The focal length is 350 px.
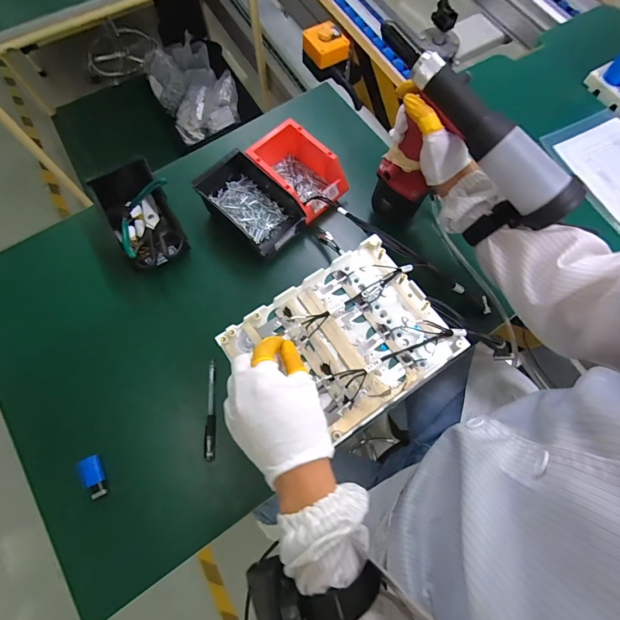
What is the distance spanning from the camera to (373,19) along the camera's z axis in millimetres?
1615

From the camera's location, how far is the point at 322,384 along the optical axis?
1.297 feet

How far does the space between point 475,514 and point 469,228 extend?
336mm

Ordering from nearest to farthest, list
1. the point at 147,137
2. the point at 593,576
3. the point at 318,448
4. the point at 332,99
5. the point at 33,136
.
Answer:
the point at 593,576 < the point at 318,448 < the point at 332,99 < the point at 147,137 < the point at 33,136

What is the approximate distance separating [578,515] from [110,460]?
0.557 meters

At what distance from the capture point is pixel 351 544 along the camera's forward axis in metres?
0.287

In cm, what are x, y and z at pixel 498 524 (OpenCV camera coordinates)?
(14.6, 16.7, 27.1)

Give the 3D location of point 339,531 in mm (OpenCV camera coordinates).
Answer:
(23, 171, 270)

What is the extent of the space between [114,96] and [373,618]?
198.3 cm

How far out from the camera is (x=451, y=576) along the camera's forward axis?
355 millimetres

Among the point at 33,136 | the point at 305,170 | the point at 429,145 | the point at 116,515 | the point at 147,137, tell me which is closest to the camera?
the point at 429,145

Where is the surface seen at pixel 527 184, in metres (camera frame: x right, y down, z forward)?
(0.236, -0.136, 0.380)

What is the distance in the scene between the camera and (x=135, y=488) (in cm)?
50.5

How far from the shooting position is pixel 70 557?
461 mm

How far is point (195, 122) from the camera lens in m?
1.505

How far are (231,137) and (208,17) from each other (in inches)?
59.11

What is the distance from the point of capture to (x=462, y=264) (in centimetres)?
61.5

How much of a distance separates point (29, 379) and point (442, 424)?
2.115 ft

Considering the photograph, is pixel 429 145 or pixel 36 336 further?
pixel 36 336

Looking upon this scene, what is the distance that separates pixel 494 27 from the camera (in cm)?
98.3

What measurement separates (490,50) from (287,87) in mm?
702

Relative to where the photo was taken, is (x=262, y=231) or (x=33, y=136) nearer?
(x=262, y=231)
